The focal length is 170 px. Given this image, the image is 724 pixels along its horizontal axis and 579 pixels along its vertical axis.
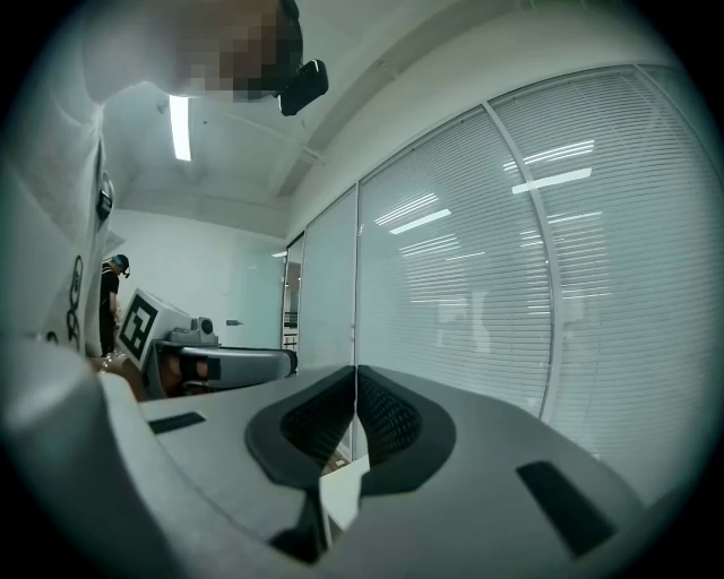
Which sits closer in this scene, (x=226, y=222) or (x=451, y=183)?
(x=451, y=183)

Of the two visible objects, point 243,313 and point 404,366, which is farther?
point 243,313

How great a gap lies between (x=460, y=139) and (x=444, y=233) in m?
0.566

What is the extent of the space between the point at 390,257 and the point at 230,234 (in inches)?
102.58

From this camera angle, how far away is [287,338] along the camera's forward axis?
2607mm

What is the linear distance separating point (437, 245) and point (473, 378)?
61.1 centimetres

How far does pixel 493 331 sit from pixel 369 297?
2.314ft

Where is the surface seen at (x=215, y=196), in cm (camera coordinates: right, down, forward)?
(-242.9, -151.1, 210.0)

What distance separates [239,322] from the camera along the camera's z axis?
7.233 ft

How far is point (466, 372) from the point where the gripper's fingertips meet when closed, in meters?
0.728

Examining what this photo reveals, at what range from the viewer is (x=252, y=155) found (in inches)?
77.24

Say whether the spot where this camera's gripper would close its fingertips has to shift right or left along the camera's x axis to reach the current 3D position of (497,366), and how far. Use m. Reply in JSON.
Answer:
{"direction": "right", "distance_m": 0.519}

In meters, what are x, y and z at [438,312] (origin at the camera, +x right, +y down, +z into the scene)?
(0.346, 0.115, 0.740)

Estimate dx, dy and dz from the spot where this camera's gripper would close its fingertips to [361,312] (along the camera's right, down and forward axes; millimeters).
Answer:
(-1, 112, 1006)

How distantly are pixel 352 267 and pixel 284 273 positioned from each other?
197.0 centimetres

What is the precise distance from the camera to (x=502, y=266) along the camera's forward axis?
54.9 centimetres

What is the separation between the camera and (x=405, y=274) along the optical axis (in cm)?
89.6

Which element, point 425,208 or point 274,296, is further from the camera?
point 274,296

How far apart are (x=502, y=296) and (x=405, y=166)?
956mm

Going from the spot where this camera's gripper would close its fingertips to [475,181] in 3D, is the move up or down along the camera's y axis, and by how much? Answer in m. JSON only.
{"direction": "up", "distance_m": 0.546}

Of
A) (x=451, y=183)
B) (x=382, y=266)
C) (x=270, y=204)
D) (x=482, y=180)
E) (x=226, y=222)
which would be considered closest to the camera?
(x=482, y=180)

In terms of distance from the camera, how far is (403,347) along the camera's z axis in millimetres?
854

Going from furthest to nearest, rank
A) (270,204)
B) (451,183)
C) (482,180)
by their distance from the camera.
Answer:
(270,204)
(451,183)
(482,180)

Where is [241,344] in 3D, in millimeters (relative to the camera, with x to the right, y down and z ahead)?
(-1822, 855, 2190)

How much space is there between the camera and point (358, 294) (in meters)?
1.156

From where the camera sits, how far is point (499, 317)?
0.543 metres

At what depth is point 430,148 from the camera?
823 mm
